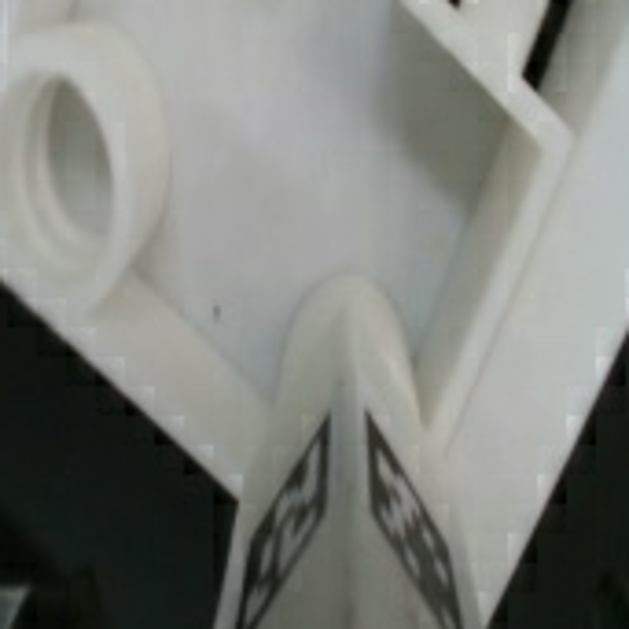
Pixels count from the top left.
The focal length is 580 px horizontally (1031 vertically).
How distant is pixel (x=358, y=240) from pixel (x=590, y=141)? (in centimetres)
5.2

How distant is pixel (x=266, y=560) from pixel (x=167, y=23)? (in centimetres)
7.8

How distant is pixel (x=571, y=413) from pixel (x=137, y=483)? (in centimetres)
10.9

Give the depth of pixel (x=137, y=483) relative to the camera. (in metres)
0.159

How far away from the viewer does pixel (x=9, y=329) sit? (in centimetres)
15.3

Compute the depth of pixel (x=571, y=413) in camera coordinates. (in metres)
0.116

